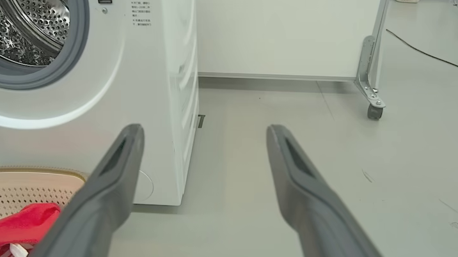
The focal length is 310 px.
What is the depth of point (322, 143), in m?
0.917
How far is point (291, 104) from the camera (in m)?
1.113
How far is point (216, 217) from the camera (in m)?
0.681
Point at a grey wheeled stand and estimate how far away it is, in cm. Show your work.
Pixel: (367, 53)
Opposite edges: (362, 43), (373, 119)
Span in pixels = √((373 − 362)² + (119 − 43)²) = 77 px
Actual span ≈ 26.5 cm
Distance from the camera = focal length × actual span ÷ span in pixels = 310 × 26.5 ÷ 77 = 106.7 cm
